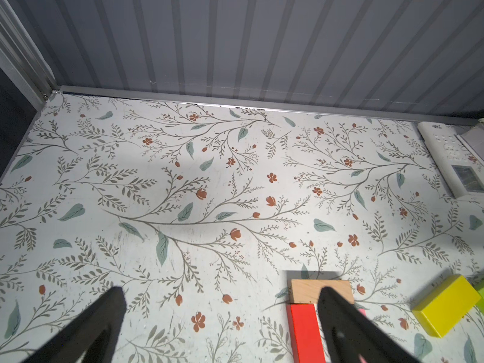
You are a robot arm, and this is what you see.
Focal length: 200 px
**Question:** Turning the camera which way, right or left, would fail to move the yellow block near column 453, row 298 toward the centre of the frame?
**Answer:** left

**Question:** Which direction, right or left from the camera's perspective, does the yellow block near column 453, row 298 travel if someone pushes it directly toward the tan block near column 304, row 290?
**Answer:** left

